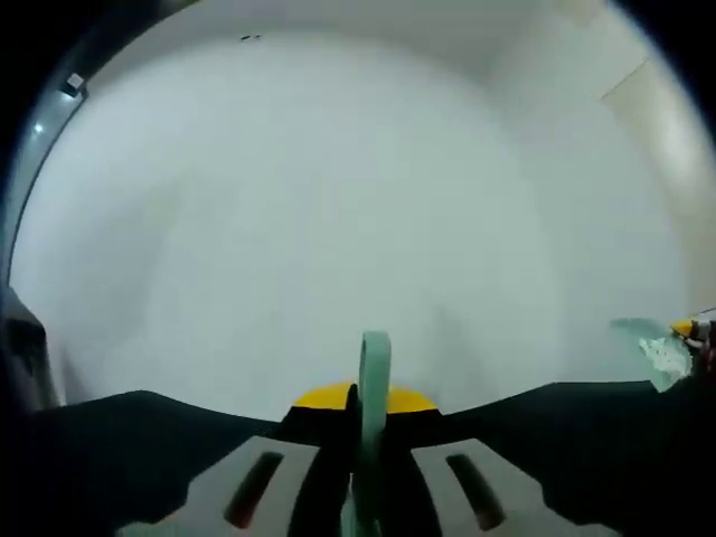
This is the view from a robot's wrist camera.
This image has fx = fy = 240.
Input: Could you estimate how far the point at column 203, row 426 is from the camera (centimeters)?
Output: 27.5 cm
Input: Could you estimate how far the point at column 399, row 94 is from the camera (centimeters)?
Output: 70.2 cm
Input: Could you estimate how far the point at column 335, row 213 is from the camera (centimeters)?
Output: 52.2 cm
